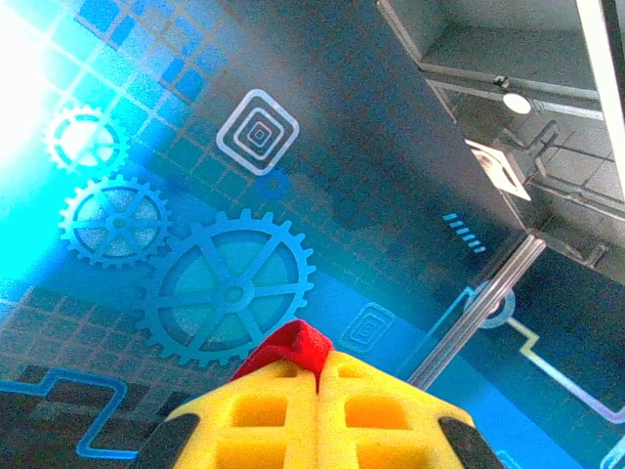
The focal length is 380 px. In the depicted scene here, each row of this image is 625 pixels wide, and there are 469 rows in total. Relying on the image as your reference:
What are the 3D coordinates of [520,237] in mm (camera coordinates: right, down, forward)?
(508, 9, 919)

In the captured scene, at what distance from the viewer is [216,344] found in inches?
24.64

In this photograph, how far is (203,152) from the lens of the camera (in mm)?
474

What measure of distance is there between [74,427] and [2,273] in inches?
11.00

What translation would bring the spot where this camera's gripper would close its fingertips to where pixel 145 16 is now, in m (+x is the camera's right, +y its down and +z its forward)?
(-0.171, -0.255, 0.289)

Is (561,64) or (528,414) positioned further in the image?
(561,64)

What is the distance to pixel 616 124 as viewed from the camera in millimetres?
1978

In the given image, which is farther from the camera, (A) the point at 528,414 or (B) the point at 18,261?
(A) the point at 528,414

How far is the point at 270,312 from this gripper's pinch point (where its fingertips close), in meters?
0.572

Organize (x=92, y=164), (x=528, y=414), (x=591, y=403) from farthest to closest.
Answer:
(x=528, y=414), (x=591, y=403), (x=92, y=164)

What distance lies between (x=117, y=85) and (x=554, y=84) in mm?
3198

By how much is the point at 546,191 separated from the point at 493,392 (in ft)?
12.806

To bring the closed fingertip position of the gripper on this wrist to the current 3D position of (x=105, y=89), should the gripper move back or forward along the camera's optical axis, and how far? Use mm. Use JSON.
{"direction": "forward", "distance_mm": 302}

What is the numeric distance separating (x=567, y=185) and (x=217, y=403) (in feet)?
14.791

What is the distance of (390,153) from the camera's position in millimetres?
613

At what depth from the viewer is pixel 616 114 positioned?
192.1 centimetres

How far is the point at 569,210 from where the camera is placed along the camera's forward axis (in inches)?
161.12

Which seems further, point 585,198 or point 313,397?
point 585,198

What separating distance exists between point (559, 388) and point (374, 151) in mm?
631

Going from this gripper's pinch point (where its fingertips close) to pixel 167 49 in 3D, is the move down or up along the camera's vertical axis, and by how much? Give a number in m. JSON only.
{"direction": "up", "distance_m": 0.232}

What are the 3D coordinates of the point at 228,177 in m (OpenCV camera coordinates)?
(-0.112, -0.075, 0.505)

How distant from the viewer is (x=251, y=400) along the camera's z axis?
0.070 metres

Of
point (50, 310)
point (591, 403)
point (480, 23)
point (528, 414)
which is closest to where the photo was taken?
point (50, 310)

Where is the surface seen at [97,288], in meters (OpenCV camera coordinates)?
(-0.278, 0.071, 0.488)

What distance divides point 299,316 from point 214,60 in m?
0.440

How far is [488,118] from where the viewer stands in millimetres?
3685

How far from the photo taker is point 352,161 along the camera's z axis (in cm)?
58.7
